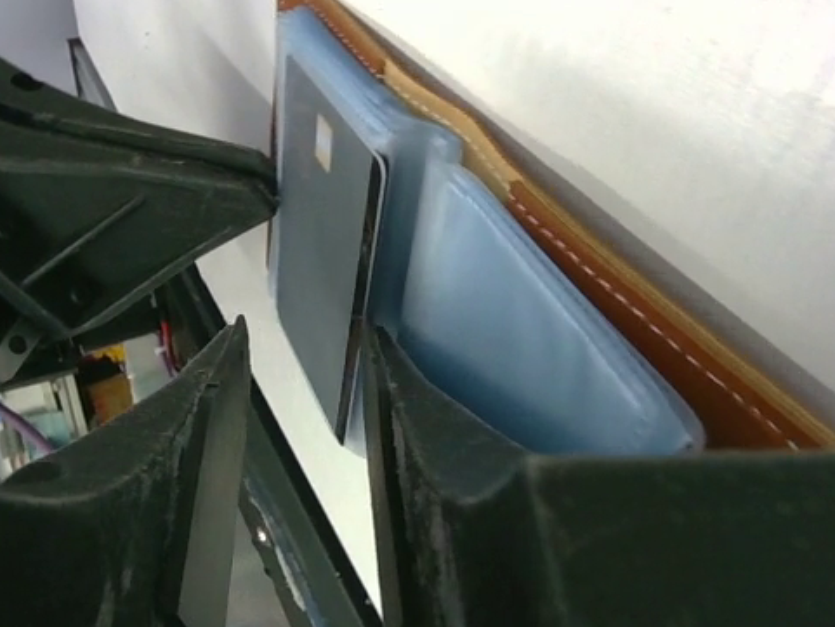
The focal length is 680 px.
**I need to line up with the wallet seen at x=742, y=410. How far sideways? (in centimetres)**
My estimate is 5.7 cm to the right.

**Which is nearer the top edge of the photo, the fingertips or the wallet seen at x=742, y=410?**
The fingertips are nearer the top of the photo than the wallet seen at x=742, y=410.

